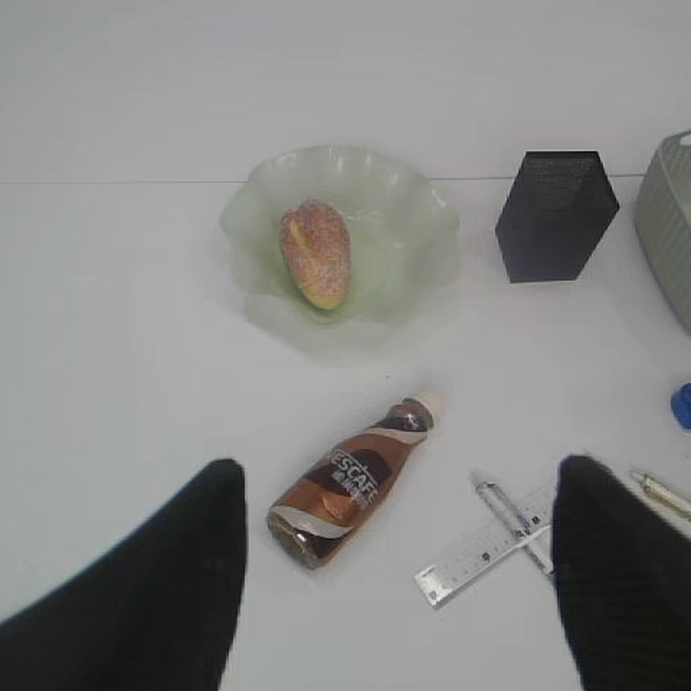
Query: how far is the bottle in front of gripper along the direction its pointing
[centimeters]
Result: 32.2
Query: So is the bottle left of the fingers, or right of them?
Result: left
